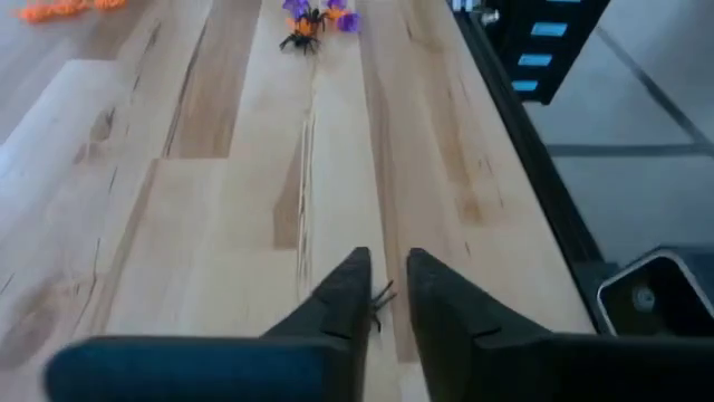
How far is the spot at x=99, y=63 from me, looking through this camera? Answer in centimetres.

about 26.6 centimetres

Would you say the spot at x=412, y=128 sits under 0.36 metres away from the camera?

yes

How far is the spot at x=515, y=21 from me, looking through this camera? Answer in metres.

about 0.457 metres

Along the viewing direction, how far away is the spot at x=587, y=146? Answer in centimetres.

about 135.9 centimetres

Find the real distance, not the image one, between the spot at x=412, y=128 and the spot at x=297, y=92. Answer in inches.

about 3.4 inches

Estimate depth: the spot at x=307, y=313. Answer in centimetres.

about 6.6 centimetres

